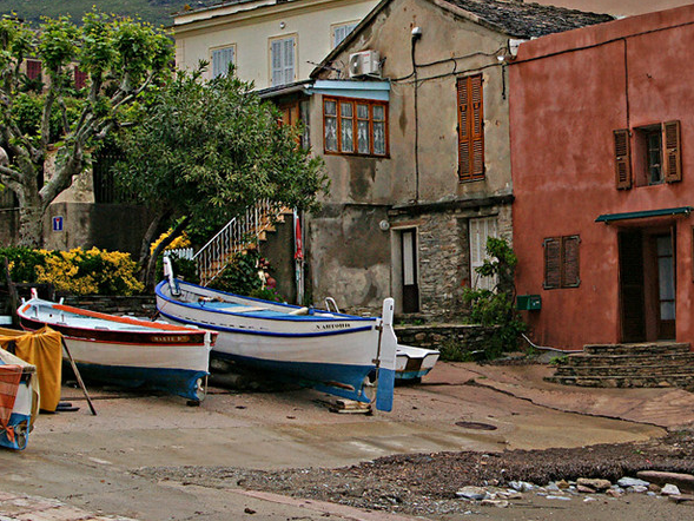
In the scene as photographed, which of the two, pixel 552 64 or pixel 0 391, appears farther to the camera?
pixel 552 64

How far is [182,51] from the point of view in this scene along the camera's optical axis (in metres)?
48.2

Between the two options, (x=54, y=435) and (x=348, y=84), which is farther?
(x=348, y=84)

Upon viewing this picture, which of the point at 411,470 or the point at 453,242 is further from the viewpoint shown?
the point at 453,242

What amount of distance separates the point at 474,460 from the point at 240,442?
2.81 meters

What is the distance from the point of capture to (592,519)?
13.5 metres

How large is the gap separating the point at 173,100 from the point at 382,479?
551 inches

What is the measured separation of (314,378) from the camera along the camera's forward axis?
21.4 meters

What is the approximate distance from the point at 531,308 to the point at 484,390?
12.8 ft

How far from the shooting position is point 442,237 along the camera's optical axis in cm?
2952

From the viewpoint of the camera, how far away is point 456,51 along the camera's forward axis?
1169 inches

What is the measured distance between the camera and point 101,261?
25.4m

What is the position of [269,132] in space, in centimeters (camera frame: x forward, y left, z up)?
(2751, 153, 256)

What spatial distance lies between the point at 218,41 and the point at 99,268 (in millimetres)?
22660

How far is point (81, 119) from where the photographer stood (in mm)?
27473

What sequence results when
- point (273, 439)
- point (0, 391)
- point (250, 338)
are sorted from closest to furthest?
point (0, 391), point (273, 439), point (250, 338)

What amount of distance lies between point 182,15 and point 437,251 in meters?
22.1

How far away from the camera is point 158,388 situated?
67.8 feet

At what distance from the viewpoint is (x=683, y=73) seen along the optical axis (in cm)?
2522

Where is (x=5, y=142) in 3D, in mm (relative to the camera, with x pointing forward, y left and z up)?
(28600, 6847, 2432)

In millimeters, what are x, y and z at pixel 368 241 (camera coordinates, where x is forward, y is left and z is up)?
(29982, -484, 435)

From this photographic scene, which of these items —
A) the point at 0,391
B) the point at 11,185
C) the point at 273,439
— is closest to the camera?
the point at 0,391

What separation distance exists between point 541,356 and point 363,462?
450 inches
